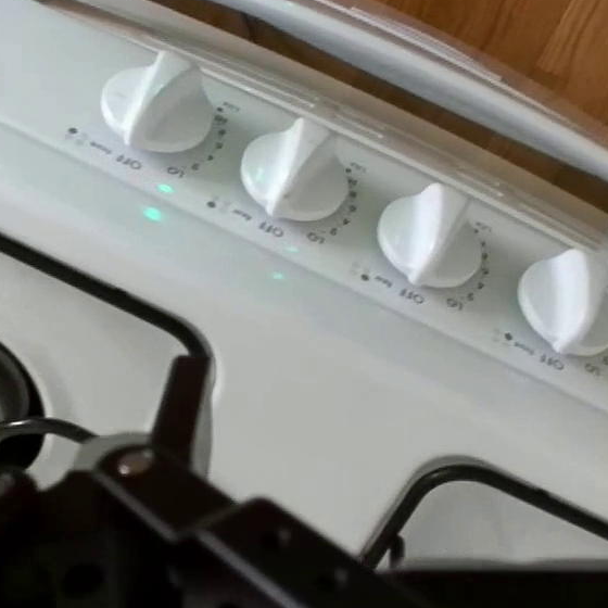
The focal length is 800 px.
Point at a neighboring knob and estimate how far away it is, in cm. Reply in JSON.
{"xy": [291, 169], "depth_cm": 34.5}
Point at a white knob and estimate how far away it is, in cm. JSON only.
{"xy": [156, 108], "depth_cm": 34.8}
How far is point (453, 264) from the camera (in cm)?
36.2
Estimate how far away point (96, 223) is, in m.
0.336
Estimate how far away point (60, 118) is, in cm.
35.9
